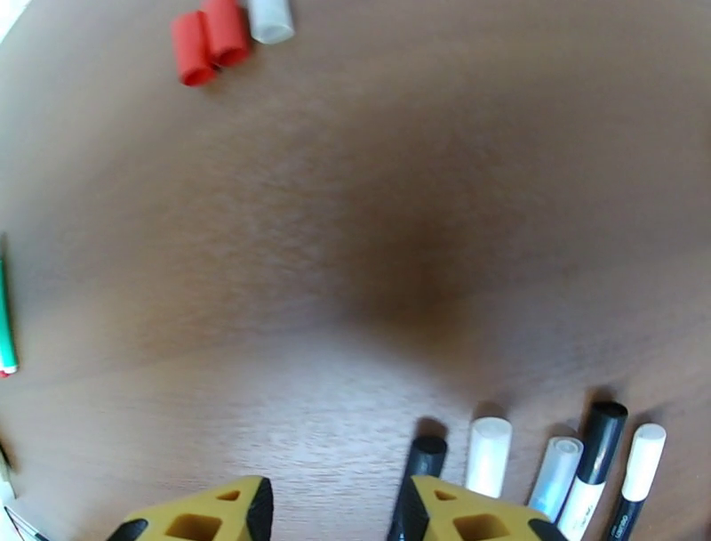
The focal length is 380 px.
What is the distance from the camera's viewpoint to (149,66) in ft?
0.47

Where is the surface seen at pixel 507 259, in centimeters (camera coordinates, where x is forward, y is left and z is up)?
(11.9, -5.4, 1.3)

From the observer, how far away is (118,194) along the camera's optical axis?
0.516 feet

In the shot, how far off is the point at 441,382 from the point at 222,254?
9.8cm

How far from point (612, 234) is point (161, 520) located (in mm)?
159

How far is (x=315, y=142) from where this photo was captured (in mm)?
129

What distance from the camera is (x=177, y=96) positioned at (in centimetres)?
14.1

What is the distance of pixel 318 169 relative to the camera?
0.428 feet

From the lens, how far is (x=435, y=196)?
0.12m

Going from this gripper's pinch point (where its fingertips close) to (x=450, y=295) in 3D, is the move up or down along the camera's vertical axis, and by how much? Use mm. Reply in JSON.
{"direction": "up", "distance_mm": 49}

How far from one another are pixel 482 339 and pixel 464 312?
0.01 metres

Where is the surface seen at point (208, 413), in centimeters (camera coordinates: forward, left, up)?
(16.0, 6.5, -5.4)

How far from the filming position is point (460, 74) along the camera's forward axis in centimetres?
11.2

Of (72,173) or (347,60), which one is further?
(72,173)

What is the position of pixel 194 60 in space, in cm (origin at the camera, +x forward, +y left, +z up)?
(12.2, 6.4, 9.8)

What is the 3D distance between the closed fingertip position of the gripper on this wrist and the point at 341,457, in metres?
0.06

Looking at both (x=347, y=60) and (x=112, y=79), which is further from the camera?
(x=112, y=79)

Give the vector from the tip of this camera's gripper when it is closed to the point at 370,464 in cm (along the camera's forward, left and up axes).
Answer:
(5.3, -0.7, -2.0)

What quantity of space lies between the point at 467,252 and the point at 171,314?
0.417 ft

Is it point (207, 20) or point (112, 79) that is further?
point (112, 79)

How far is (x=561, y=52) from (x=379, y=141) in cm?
8.4

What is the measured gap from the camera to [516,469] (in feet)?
0.42

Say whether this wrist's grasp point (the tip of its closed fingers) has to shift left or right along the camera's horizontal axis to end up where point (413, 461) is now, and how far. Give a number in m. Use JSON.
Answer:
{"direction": "right", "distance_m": 0.023}

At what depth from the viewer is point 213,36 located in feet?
0.38

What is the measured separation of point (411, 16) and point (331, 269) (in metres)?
0.11
